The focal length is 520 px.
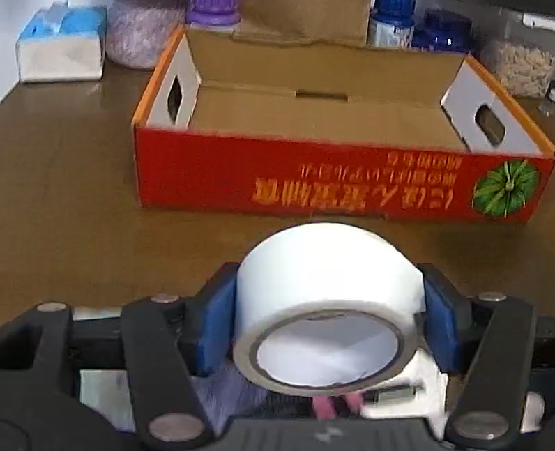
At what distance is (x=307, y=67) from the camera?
54.7cm

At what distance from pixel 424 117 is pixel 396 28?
0.149m

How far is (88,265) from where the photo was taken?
0.337 meters

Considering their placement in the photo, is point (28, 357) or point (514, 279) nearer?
point (28, 357)

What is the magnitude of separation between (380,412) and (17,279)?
9.44 inches

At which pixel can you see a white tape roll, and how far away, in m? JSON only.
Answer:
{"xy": [328, 296], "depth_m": 0.116}

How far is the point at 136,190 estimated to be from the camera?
40.6 centimetres

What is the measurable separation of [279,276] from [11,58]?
744mm

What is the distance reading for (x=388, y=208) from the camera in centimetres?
39.2

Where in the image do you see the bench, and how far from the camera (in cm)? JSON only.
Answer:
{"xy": [21, 212], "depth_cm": 36.9}

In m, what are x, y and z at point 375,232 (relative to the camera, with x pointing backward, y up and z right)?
(-0.390, -0.006, 0.074)

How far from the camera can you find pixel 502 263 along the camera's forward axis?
0.370m

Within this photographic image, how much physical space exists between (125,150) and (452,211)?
0.936 feet

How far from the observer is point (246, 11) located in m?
0.602

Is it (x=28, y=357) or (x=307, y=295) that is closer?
(x=28, y=357)

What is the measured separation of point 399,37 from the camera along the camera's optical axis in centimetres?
62.5

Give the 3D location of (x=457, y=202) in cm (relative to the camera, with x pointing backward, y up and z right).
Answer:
(-39.1, 1.6, 14.1)

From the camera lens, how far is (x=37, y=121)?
47.9 centimetres

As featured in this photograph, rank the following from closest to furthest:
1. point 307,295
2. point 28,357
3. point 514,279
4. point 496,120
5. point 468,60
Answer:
1. point 28,357
2. point 307,295
3. point 514,279
4. point 496,120
5. point 468,60
